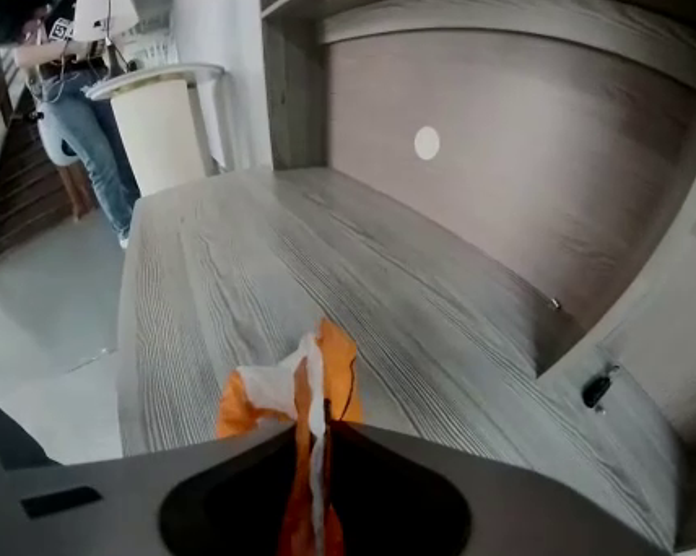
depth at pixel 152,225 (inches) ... 13.8
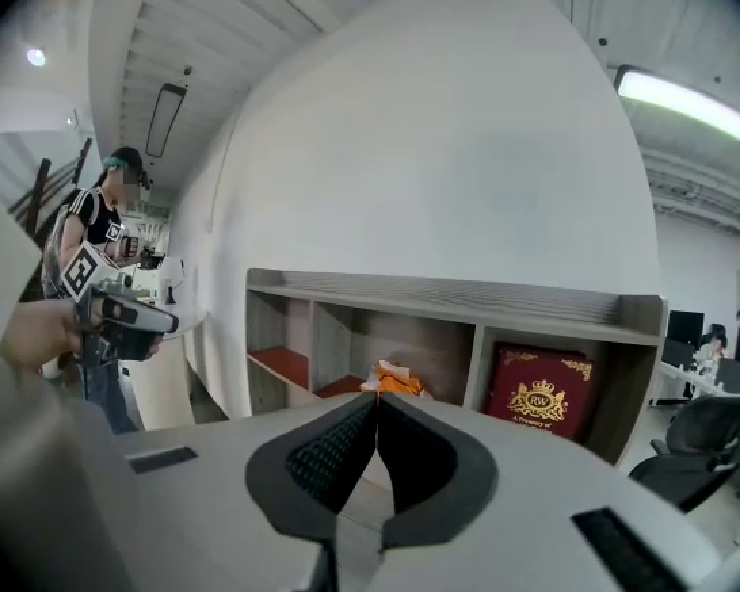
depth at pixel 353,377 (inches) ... 20.2
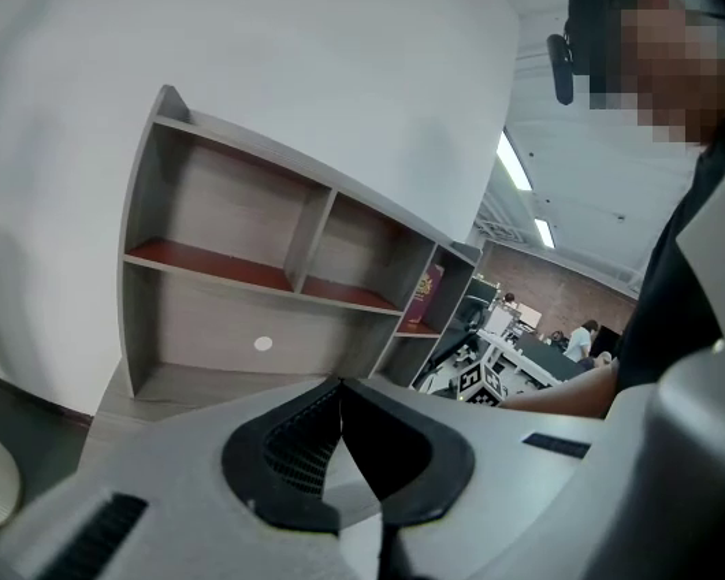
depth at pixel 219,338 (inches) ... 18.2
